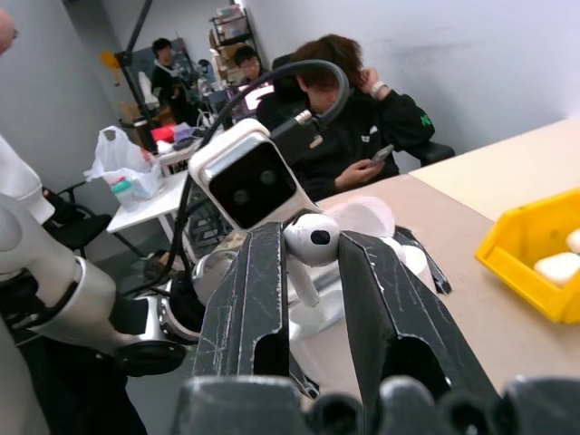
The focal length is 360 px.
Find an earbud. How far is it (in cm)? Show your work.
Location: (311, 236)
Endpoints: (311, 214), (311, 265)
Span in pixels = 265 - 214 = 51 px
True span: about 1.5 cm
Distance from the camera = focal length * true span / span in pixels = 360 * 1.5 / 51 = 10.6 cm
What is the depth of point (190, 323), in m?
0.343
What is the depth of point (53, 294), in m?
0.272
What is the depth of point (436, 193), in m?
0.630
